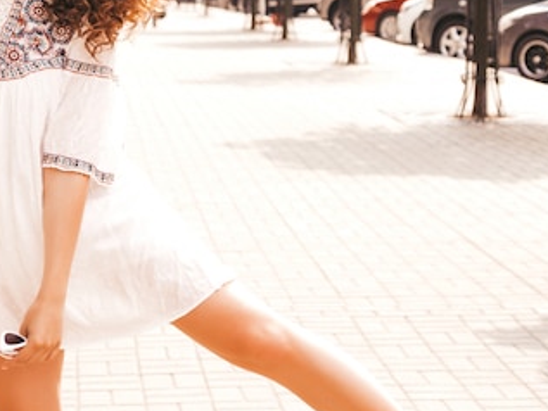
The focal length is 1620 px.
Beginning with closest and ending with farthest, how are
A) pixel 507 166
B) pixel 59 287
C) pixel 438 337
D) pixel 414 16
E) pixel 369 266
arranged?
pixel 59 287 → pixel 438 337 → pixel 369 266 → pixel 507 166 → pixel 414 16

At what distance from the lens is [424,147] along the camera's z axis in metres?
13.4

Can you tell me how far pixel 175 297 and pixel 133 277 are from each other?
0.30 feet

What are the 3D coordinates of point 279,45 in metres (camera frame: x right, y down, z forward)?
(0.10, -3.01, 30.36)

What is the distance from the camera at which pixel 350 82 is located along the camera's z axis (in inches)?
812

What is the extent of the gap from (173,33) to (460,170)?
2633 centimetres

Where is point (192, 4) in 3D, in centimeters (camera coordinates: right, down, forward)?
(-384, -951, 7627)

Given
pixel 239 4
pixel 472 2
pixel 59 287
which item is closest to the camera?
pixel 59 287

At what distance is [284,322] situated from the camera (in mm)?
3301

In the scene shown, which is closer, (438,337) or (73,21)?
(73,21)

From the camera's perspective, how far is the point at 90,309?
324 cm

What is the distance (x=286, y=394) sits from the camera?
19.0 feet

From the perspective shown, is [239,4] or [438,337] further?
[239,4]

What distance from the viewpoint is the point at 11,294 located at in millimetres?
3227

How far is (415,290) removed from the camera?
7563 millimetres

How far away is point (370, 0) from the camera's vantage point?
34379 mm

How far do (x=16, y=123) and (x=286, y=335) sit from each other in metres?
0.69

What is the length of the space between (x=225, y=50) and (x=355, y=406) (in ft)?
85.5

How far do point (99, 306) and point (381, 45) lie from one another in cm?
2633

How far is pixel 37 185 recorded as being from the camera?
315cm

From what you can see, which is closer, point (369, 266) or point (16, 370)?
point (16, 370)

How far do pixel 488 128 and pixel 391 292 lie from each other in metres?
7.56

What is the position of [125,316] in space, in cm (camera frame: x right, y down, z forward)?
(-30, 22, 326)
